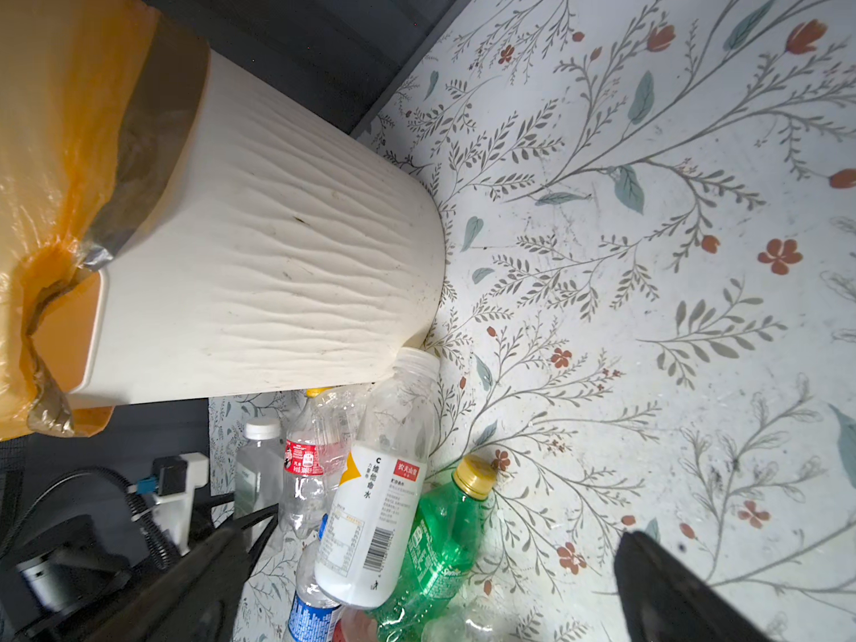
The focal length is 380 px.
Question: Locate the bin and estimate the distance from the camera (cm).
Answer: (271, 266), 23.4 cm

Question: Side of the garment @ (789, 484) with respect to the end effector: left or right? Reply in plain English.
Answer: This photo doesn't show any garment.

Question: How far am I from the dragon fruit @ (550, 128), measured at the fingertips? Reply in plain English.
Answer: I can't answer that: there isn't a dragon fruit in the photo.

